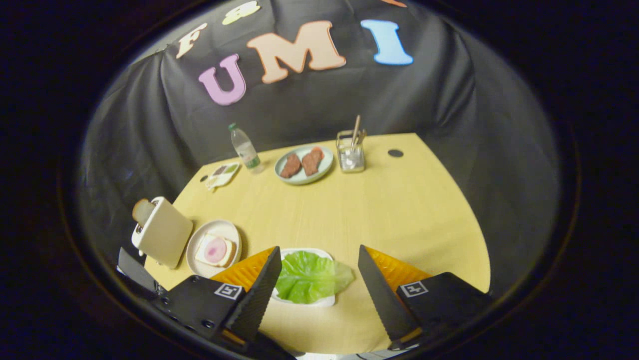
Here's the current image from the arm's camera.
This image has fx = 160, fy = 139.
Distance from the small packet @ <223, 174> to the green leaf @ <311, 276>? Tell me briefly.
Roughly 61.2 cm.

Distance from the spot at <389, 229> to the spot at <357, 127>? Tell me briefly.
Roughly 34.9 cm.

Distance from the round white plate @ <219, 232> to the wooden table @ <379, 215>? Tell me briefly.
Roughly 43.7 cm.

